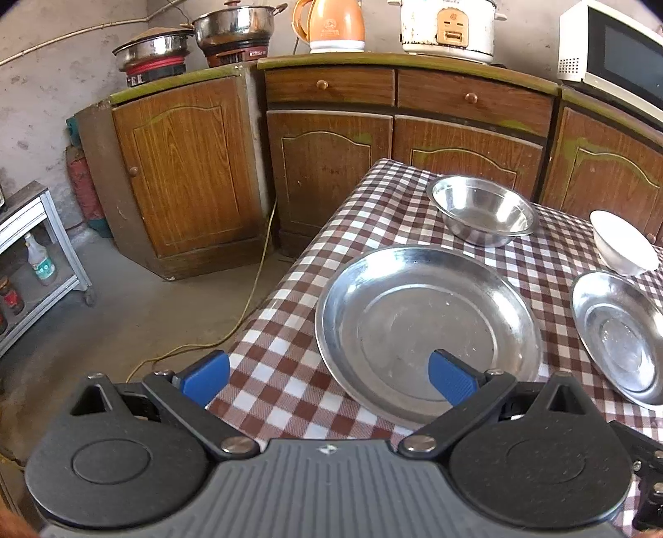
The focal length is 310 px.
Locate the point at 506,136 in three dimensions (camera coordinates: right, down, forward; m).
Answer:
(0.402, -0.332, 0.563)

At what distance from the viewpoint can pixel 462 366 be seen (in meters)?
0.12

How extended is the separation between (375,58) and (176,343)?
0.93 metres

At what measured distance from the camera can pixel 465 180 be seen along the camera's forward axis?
0.43m

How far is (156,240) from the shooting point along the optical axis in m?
0.92

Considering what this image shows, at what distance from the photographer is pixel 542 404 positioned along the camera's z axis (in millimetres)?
71

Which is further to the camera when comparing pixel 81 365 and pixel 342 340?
pixel 81 365

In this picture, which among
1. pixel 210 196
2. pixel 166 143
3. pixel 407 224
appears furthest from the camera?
pixel 210 196

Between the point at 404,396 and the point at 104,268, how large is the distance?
4.555 feet

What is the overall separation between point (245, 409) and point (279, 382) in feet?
0.12

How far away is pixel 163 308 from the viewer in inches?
36.70

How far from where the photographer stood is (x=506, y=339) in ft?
0.89

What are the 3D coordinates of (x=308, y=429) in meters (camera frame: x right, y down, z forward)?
(-0.016, 0.111, 0.213)

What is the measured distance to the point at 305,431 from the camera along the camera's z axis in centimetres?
21.2

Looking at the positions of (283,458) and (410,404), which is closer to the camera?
(283,458)

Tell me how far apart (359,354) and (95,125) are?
1076 mm

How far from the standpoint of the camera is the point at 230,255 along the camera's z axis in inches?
40.83
